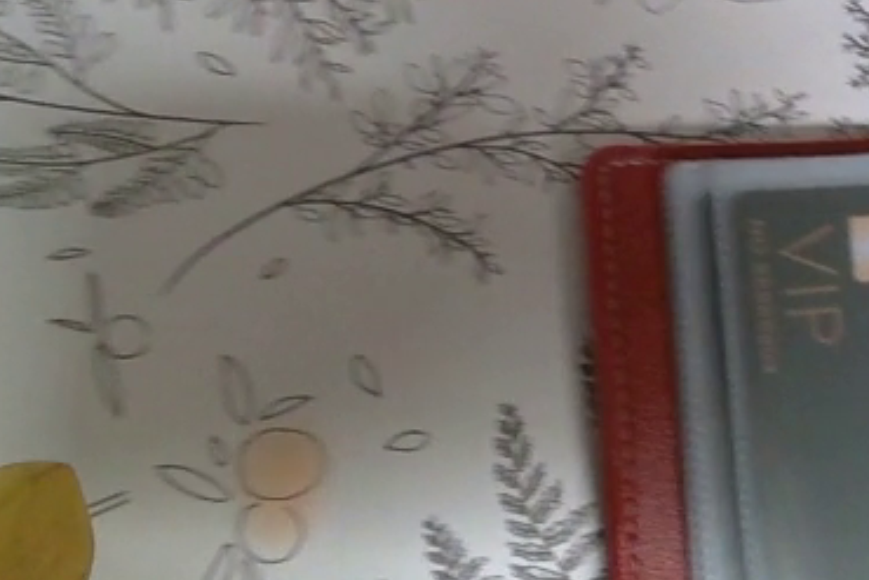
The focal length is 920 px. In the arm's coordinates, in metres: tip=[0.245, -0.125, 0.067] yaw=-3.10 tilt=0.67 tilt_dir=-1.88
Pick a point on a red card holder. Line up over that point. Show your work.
Red card holder: at (625, 266)
Going straight down, the gripper lands at: (448, 437)
Error right in the picture ≈ 0.030 m
Error up in the picture ≈ 0.027 m
Picture right, in the arm's axes = (cos(yaw), sin(yaw)) = (cos(-3.10), sin(-3.10)) = (-0.999, -0.042)
Picture up, in the arm's axes = (-sin(yaw), cos(yaw)) = (0.042, -0.999)
Move = error right × picture right + error up × picture up = 0.030 × (-0.999, -0.042) + 0.027 × (0.042, -0.999) = (-0.029, -0.028) m
Goal = tip + move = (0.245, -0.125) + (-0.029, -0.028) = (0.216, -0.153) m
Distance to move = √((-0.029)² + (-0.028)²) = 0.040 m
Lined up to begin with (within 0.02 m)? 0.040 ≥ 0.02, so no
